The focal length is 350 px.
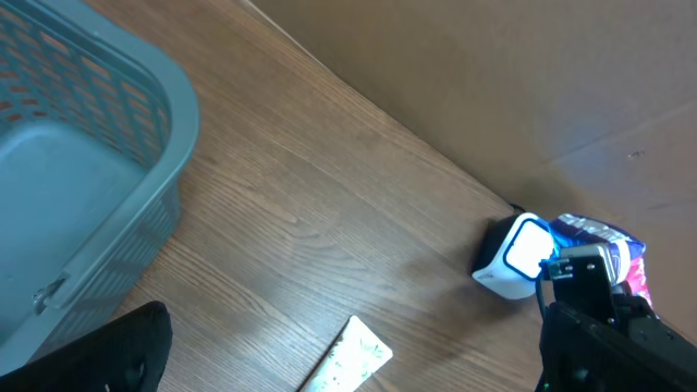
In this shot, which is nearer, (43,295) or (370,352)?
(43,295)

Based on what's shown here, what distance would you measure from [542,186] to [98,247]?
0.605 metres

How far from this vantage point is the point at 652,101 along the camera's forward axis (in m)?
0.395

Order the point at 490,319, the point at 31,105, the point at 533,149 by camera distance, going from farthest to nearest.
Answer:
the point at 490,319, the point at 533,149, the point at 31,105

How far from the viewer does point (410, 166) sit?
62.4cm

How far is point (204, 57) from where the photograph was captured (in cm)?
57.4

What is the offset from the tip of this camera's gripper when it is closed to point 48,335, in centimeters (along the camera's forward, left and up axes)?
(11.6, 18.2, -5.0)

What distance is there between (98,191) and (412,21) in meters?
0.485

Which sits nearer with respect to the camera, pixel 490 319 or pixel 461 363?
pixel 461 363

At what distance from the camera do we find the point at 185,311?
1.518ft

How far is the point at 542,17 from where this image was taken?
15.41 inches

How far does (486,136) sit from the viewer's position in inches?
22.47

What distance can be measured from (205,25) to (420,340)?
2.036 feet

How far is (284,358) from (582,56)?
1.728ft

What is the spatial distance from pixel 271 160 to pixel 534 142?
40.1cm

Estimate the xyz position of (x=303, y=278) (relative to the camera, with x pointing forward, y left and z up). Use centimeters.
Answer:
(51.8, 7.0, -11.9)

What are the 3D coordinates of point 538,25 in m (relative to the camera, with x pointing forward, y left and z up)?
(0.400, -0.214, 0.196)

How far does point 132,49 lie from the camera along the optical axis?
249 mm

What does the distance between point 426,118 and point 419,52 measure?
12.3cm

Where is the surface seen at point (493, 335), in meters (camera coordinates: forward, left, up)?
(0.577, -0.234, -0.228)

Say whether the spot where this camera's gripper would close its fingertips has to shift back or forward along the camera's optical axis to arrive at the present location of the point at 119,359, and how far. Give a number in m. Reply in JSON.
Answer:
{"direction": "back", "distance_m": 0.019}

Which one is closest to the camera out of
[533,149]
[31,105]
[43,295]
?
[43,295]

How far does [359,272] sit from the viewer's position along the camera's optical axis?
54.4cm

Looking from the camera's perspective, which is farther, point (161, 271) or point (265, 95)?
point (265, 95)

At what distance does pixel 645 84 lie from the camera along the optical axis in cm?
38.5

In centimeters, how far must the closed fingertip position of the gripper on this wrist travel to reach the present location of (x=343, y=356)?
42.6

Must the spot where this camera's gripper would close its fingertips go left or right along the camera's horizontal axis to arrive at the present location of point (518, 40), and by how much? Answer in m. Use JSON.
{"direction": "right", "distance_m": 0.205}
